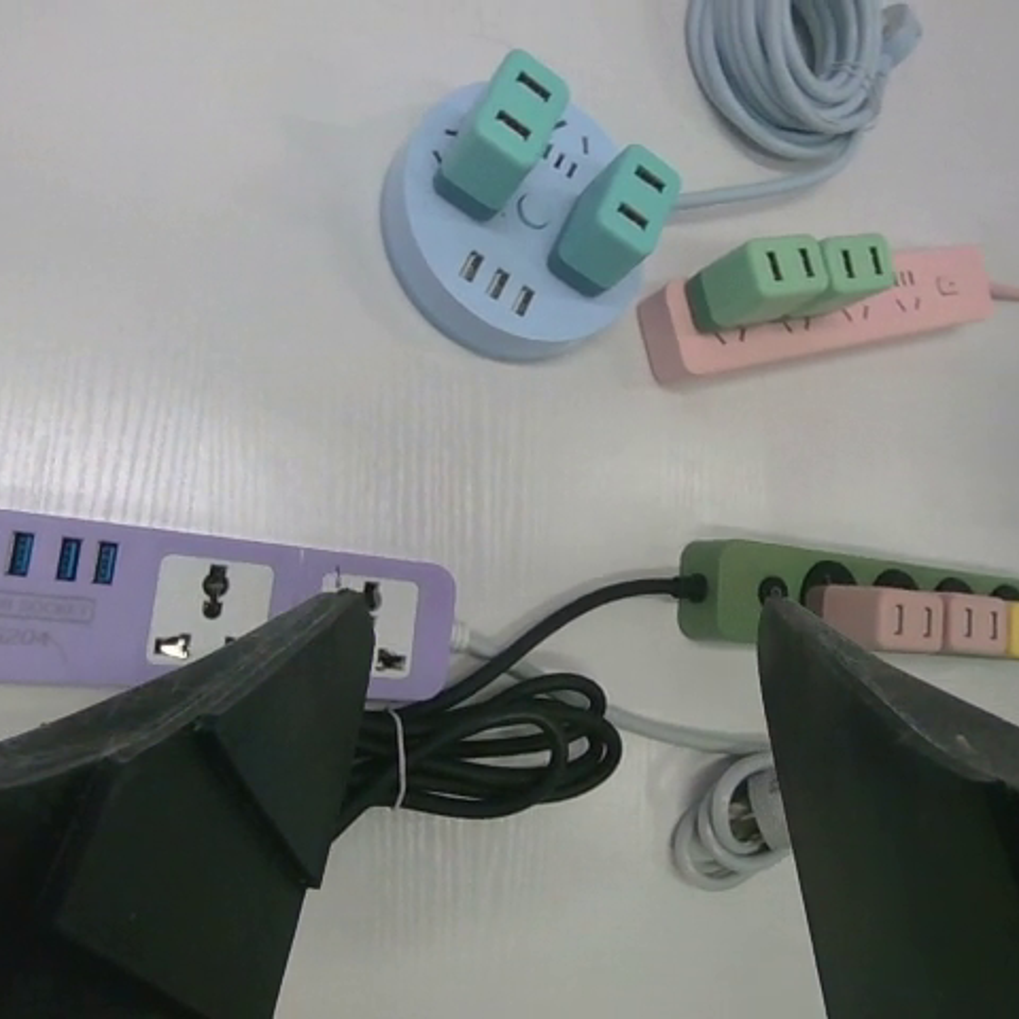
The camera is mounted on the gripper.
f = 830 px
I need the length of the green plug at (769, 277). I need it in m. 0.057 meters
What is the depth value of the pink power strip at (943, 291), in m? 0.454 meters
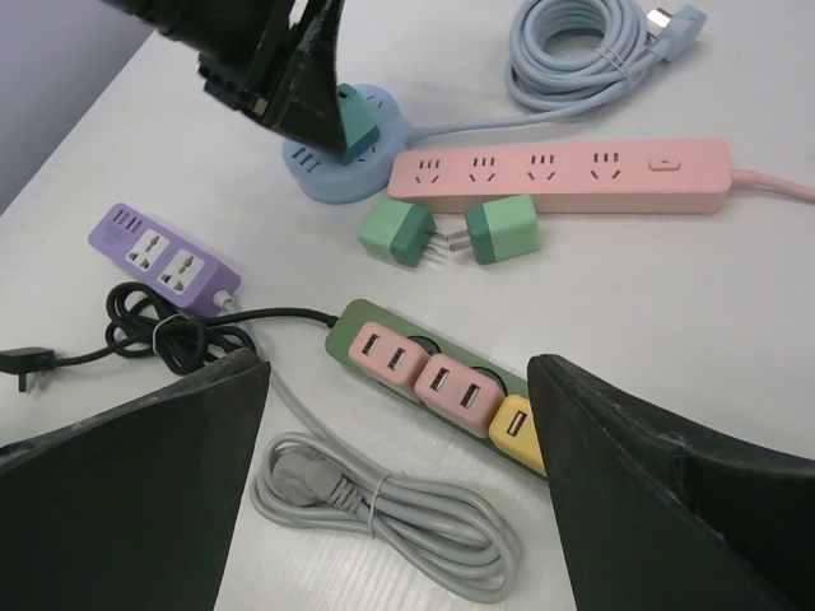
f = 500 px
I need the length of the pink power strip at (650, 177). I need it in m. 0.228 meters
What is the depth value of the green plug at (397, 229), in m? 0.363 meters
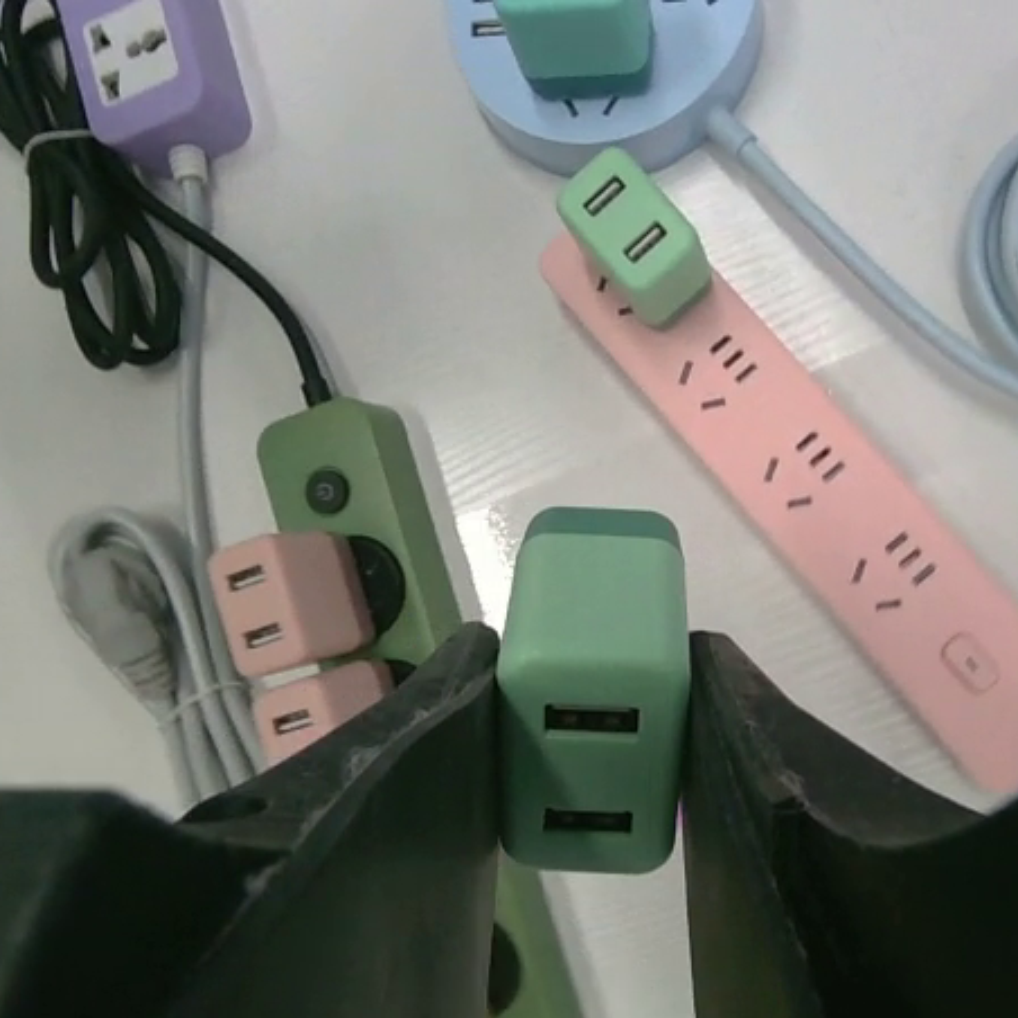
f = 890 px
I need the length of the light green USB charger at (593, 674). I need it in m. 0.054 meters
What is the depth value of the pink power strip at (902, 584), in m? 0.273 meters
